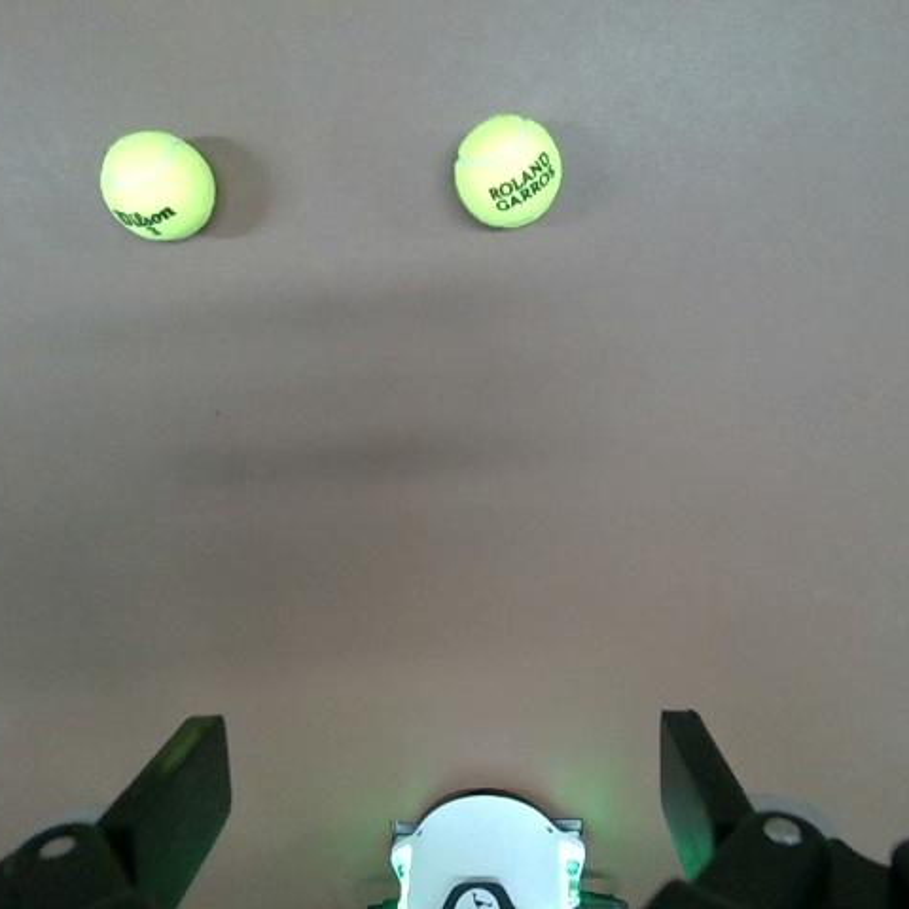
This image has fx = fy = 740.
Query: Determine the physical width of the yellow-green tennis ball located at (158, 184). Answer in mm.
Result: I'd put it at 68 mm.
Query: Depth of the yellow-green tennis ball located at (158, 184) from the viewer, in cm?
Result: Its depth is about 45.1 cm.
